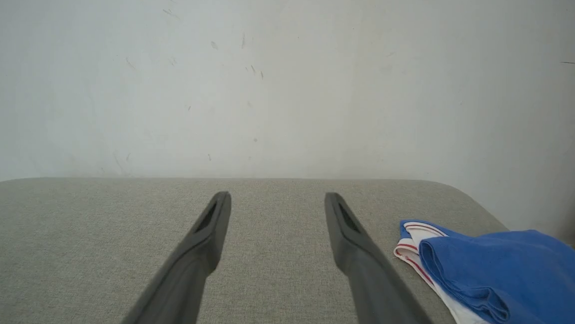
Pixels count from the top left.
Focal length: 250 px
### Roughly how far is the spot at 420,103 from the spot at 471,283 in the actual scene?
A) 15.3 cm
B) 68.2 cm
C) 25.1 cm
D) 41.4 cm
D

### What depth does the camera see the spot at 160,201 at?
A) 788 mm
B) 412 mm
B

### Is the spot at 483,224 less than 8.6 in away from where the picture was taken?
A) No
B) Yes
A

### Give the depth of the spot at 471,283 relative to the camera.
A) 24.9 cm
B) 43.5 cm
A

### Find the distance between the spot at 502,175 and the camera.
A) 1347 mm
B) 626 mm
B

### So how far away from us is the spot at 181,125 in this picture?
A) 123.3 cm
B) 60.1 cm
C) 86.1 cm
B

